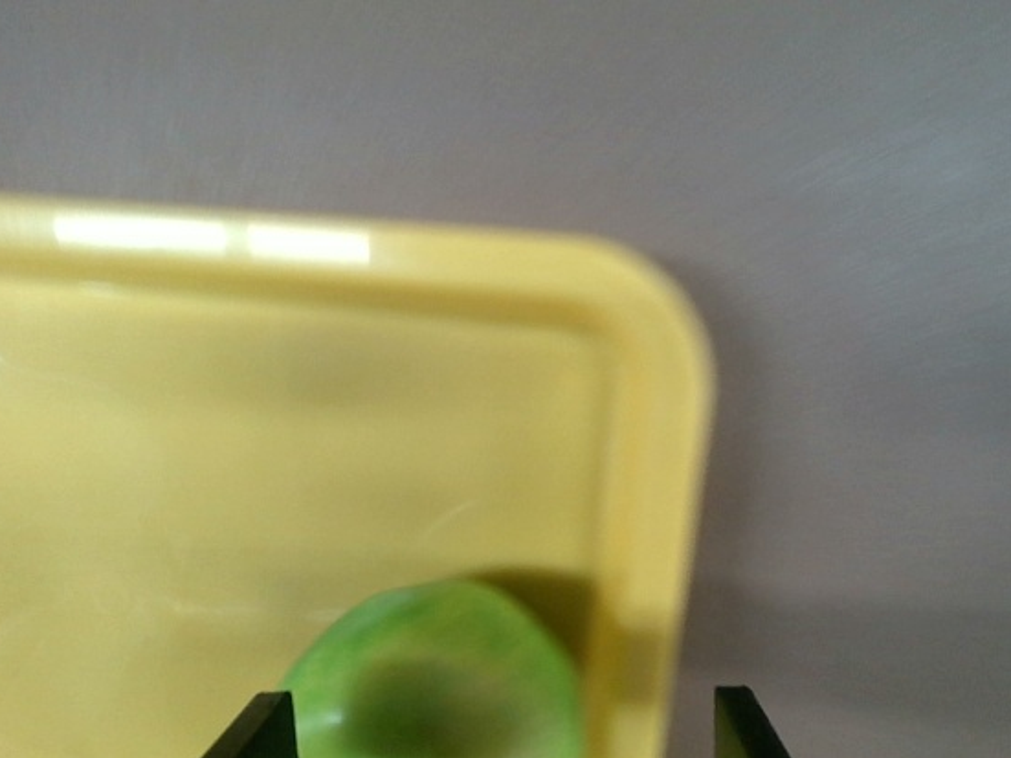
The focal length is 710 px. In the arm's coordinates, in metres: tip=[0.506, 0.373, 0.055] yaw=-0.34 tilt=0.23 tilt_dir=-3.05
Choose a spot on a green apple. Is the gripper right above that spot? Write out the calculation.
Green apple: at (443, 731)
Where the gripper would land: (506, 701)
Offset right in the image ≈ -0.013 m
Offset up in the image ≈ -0.003 m
Image right, in the arm's axes = (cos(yaw), sin(yaw)) = (cos(-0.34), sin(-0.34)) = (0.943, -0.333)
Image up, in the arm's axes = (-sin(yaw), cos(yaw)) = (0.333, 0.943)
Move = offset right × image right + offset up × image up = -0.013 × (0.943, -0.333) + (-0.003) × (0.333, 0.943) = (-0.013, 0.002) m
Goal = tip + move = (0.506, 0.373) + (-0.013, 0.002) = (0.493, 0.375) m
Distance to move = √((-0.013)² + 0.002²) = 0.013 m
Lined up (within 0.02 m)? 0.013 < 0.02, so yes
